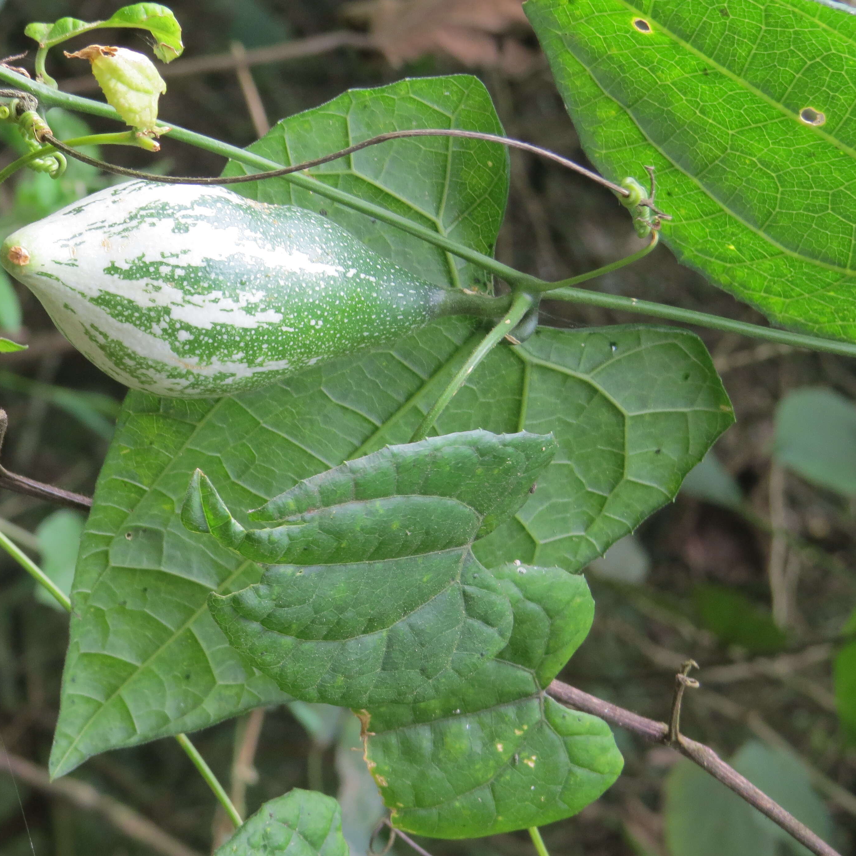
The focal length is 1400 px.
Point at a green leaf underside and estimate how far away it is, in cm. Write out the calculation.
Location: (347, 419)
Edge pixels: (70, 642), (678, 330)
Apparent size = √((678 − 70)² + (642 − 330)²) = 683 px
Actual size ≈ 10.8 cm
Distance from the camera = focal length × actual size / apparent size = 1400 × 10.8 / 683 = 22.1 cm
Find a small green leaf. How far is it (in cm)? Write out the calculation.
Location: (422, 628)
Edge pixels: (307, 480), (563, 814)
Apparent size = √((563 − 307)² + (814 − 480)²) = 421 px
Actual size ≈ 6.0 cm
Distance from the camera = focal length × actual size / apparent size = 1400 × 6.0 / 421 = 20.0 cm
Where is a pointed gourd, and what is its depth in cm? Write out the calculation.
Location: (216, 288)
Edge pixels: (5, 266), (502, 314)
Apparent size = √((502 − 5)² + (314 − 266)²) = 499 px
Actual size ≈ 6.9 cm
Distance from the camera = focal length × actual size / apparent size = 1400 × 6.9 / 499 = 19.4 cm
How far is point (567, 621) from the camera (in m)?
0.21
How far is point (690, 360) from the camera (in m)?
0.23
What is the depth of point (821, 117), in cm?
20.6
